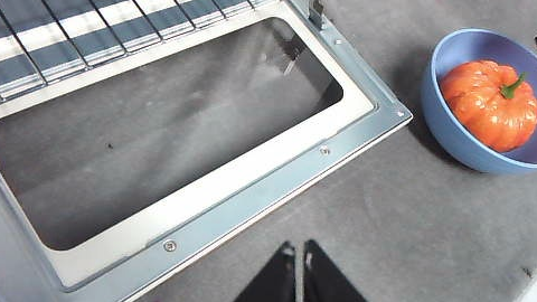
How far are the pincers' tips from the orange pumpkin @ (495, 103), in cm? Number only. 32.2
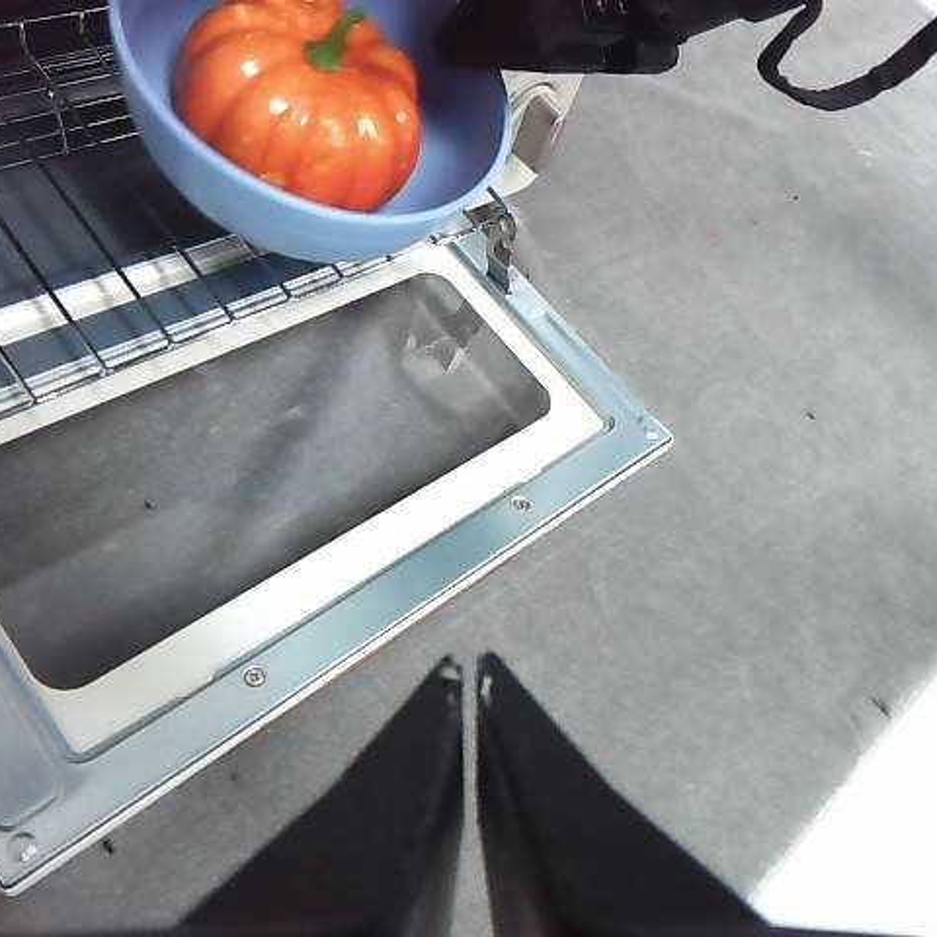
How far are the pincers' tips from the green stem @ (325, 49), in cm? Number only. 23.3
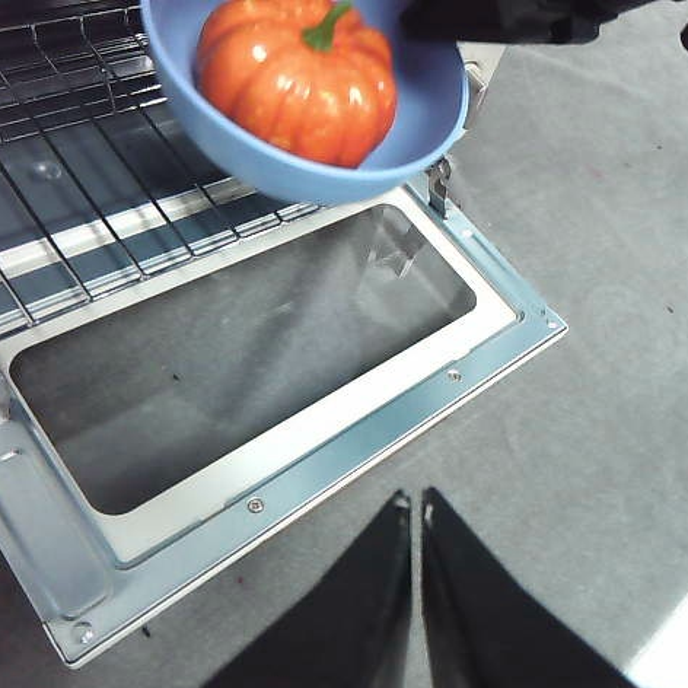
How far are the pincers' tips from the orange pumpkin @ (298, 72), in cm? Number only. 18.8
